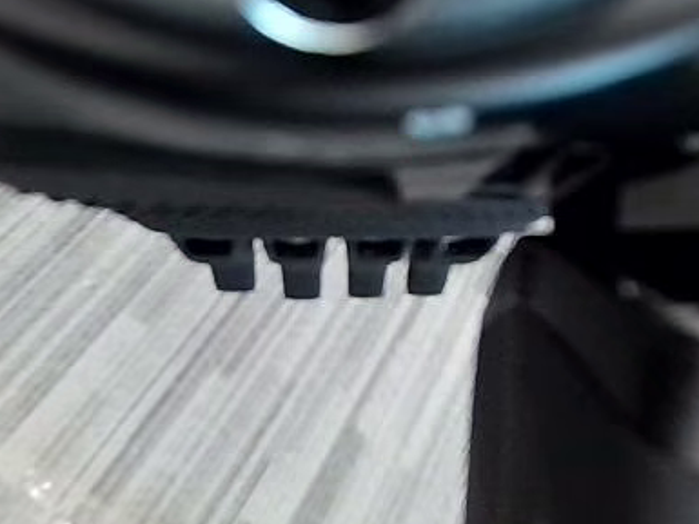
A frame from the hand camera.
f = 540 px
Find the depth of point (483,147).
0.053 meters.
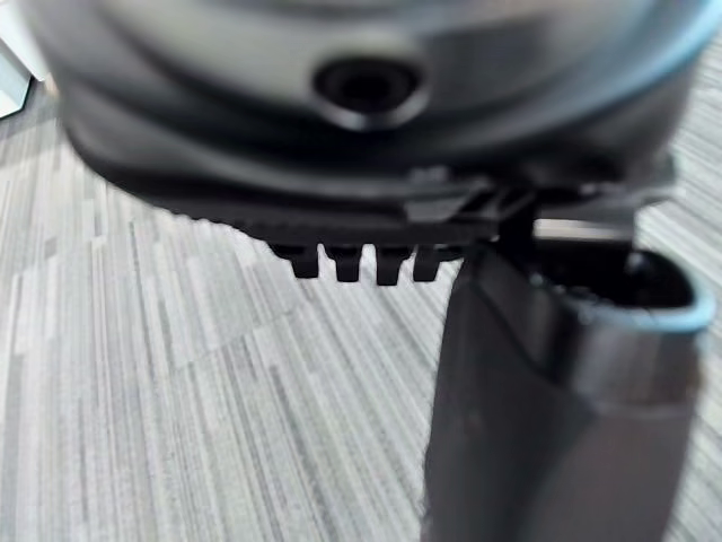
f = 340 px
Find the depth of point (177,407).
0.592 meters.
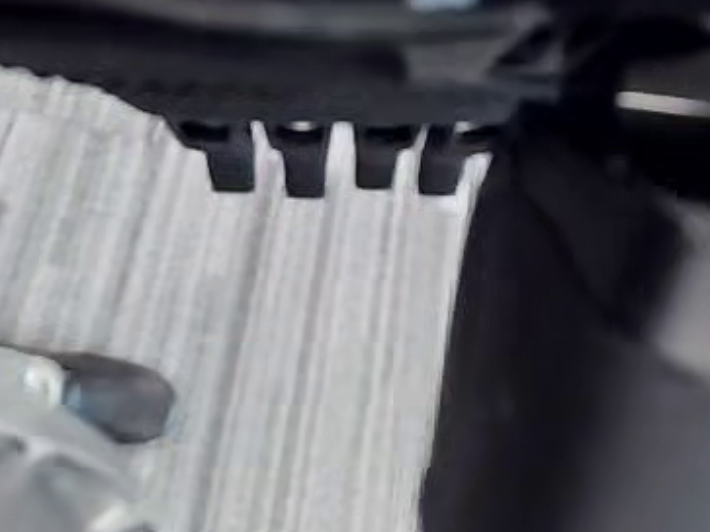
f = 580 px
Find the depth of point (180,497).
0.533 meters.
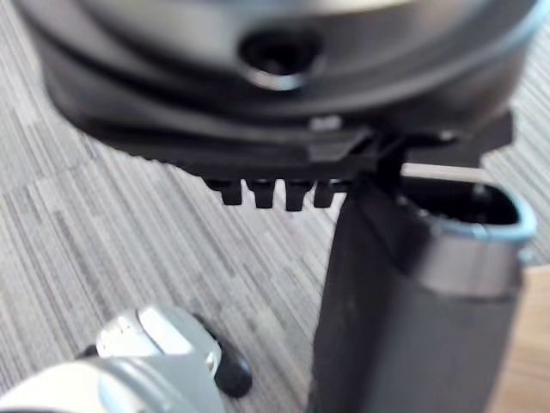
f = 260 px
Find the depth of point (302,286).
0.609 meters.
